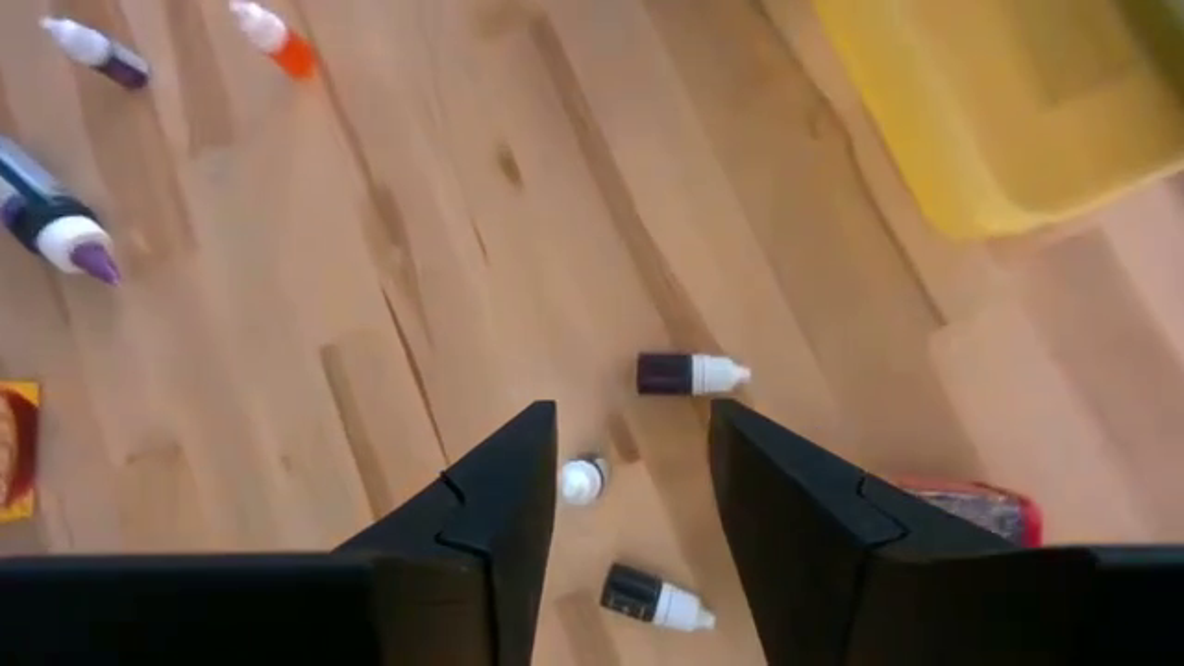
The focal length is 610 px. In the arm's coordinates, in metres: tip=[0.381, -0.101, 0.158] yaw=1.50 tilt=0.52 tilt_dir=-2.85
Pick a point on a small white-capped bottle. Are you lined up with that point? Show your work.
Small white-capped bottle: at (585, 470)
Going straight down, the gripper lands at: (689, 418)
Error right in the image ≈ -0.041 m
Error up in the image ≈ -0.021 m
Image right, in the arm's axes = (cos(yaw), sin(yaw)) = (cos(1.50), sin(1.50)) = (0.071, 0.997)
Image up, in the arm's axes = (-sin(yaw), cos(yaw)) = (-0.997, 0.071)
Move = error right × image right + error up × image up = -0.041 × (0.071, 0.997) + (-0.021) × (-0.997, 0.071) = (0.018, -0.042) m
Goal = tip + move = (0.381, -0.101) + (0.018, -0.042) = (0.399, -0.143) m
Distance to move = √(0.018² + (-0.042)²) = 0.046 m
Lined up (within 0.02 m)? 0.046 ≥ 0.02, so no
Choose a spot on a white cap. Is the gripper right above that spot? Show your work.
White cap: at (716, 372)
Going straight down, the gripper lands at: (689, 418)
Error right in the image ≈ 0.013 m
Error up in the image ≈ 0.020 m
Image right, in the arm's axes = (cos(yaw), sin(yaw)) = (cos(1.50), sin(1.50)) = (0.071, 0.997)
Image up, in the arm's axes = (-sin(yaw), cos(yaw)) = (-0.997, 0.071)
Move = error right × image right + error up × image up = 0.013 × (0.071, 0.997) + 0.020 × (-0.997, 0.071) = (-0.019, 0.014) m
Goal = tip + move = (0.381, -0.101) + (-0.019, 0.014) = (0.362, -0.087) m
Distance to move = √((-0.019)² + 0.014²) = 0.024 m
Lined up (within 0.02 m)? 0.024 ≥ 0.02, so no
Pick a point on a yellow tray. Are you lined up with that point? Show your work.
Yellow tray: at (1025, 104)
Going straight down, the gripper lands at: (689, 418)
Error right in the image ≈ 0.151 m
Error up in the image ≈ 0.137 m
Image right, in the arm's axes = (cos(yaw), sin(yaw)) = (cos(1.50), sin(1.50)) = (0.071, 0.997)
Image up, in the arm's axes = (-sin(yaw), cos(yaw)) = (-0.997, 0.071)
Move = error right × image right + error up × image up = 0.151 × (0.071, 0.997) + 0.137 × (-0.997, 0.071) = (-0.126, 0.160) m
Goal = tip + move = (0.381, -0.101) + (-0.126, 0.160) = (0.255, 0.059) m
Distance to move = √((-0.126)² + 0.160²) = 0.204 m
Lined up (within 0.02 m)? 0.204 ≥ 0.02, so no
